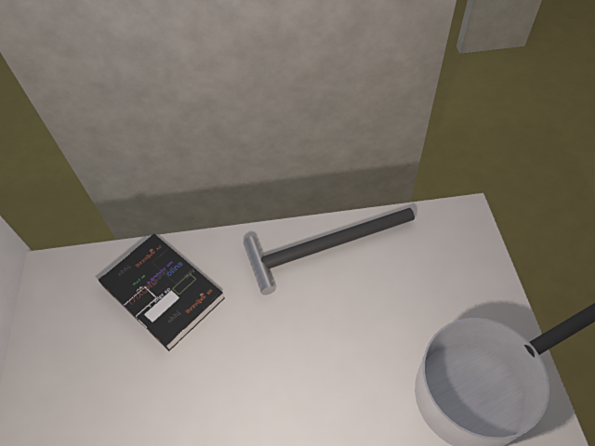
more distant: the hammer at x=315, y=246 or the pot at x=487, y=379: The hammer.
the book at x=162, y=291 camera distance: 89.7 centimeters.
depth at pixel x=520, y=228: 187.0 centimeters.
nearest to cam (pixel x=202, y=295|pixel x=185, y=225): Pixel x=202, y=295.
depth order pixel x=297, y=68 vs pixel x=463, y=341 - farther: Pixel x=297, y=68.
